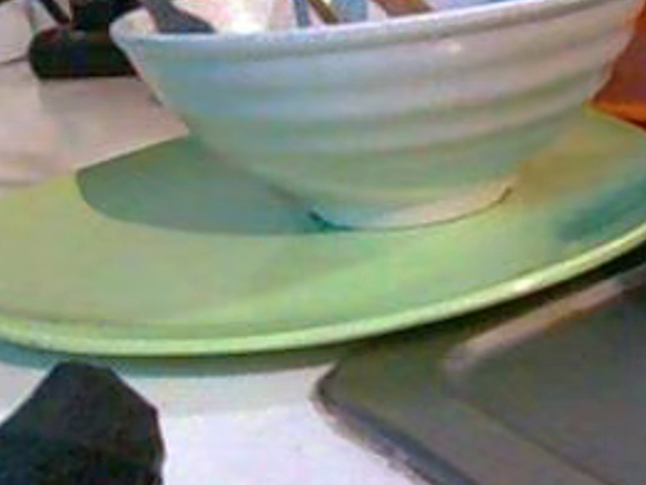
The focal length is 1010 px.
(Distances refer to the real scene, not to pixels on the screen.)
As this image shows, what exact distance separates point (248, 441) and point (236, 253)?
0.098 meters

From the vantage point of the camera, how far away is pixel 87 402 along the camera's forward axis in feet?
0.295

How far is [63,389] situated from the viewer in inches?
3.59

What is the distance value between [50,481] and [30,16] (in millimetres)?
776

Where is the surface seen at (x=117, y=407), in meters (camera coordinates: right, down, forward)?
(-0.019, 0.015, 0.093)

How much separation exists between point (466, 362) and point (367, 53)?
0.076m

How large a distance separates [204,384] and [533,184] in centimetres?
12.8

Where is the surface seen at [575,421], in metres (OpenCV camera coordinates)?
(0.052, 0.037, 0.196)

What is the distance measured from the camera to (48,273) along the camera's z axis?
305 millimetres

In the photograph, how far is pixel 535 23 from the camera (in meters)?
0.240

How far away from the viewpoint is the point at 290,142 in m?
0.267

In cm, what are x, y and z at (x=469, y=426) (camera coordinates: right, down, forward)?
(3.0, 3.8, 20.0)

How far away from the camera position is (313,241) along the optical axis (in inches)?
11.86

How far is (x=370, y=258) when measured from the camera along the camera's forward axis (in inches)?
11.00

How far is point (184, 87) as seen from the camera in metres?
0.266

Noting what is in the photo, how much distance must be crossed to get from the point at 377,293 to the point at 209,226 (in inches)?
3.65

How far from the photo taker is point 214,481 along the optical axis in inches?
7.93
